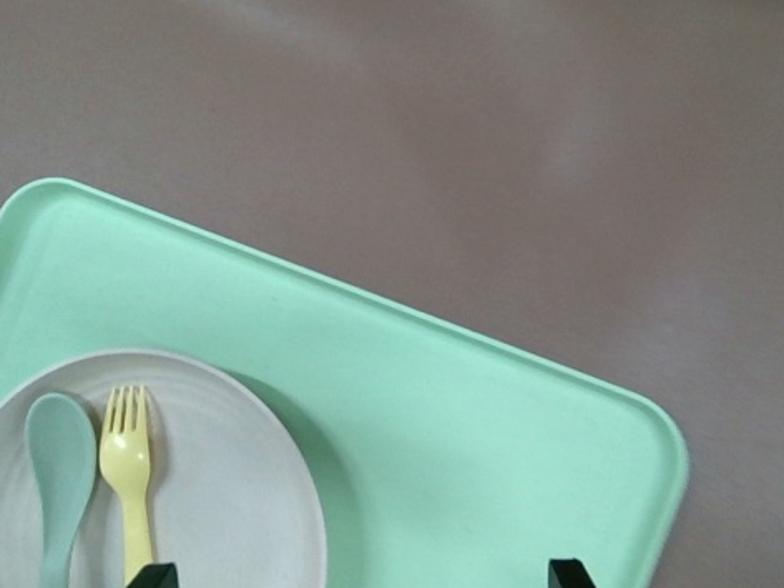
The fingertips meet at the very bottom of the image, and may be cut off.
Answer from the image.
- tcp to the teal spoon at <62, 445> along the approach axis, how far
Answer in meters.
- The teal spoon at <62, 445> is 0.166 m ahead.
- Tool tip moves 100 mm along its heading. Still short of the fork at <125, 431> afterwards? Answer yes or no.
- Yes.
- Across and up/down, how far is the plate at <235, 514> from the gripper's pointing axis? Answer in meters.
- Shift 0.076 m to the left and 0.047 m down.
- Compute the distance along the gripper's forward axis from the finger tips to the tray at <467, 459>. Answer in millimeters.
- 157 mm ahead.
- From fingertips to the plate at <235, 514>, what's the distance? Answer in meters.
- Estimated at 0.184 m.
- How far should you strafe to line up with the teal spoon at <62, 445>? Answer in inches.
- That's 6.5 in to the left.
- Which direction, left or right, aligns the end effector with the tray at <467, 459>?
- Right, as far as I can tell.
